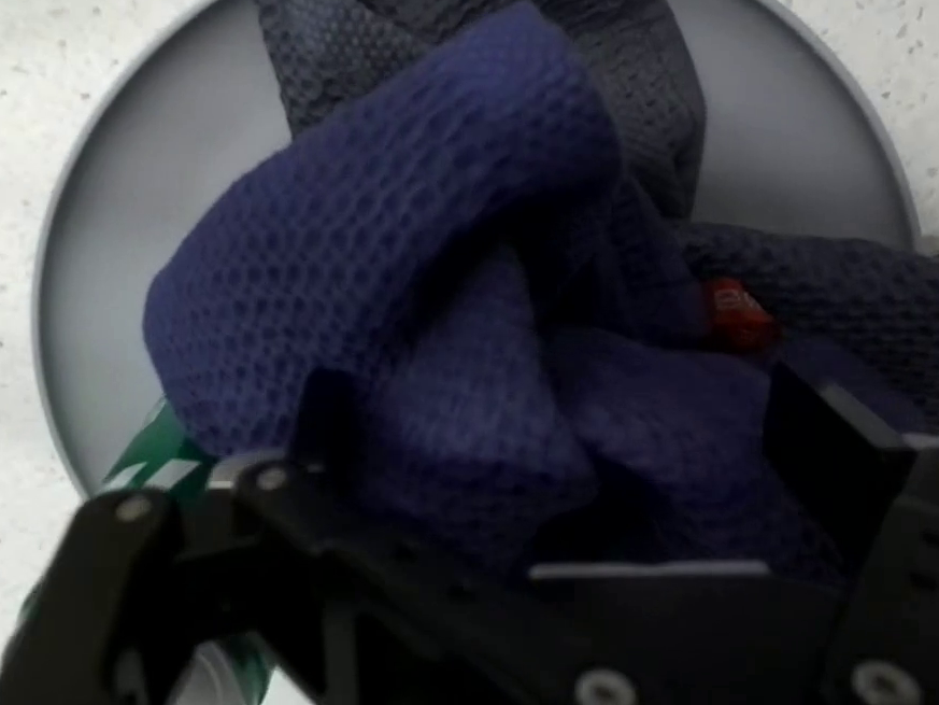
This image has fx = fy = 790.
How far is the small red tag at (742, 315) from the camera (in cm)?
21.5
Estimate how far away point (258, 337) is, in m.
0.142
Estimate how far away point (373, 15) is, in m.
0.176
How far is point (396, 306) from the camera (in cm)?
13.4
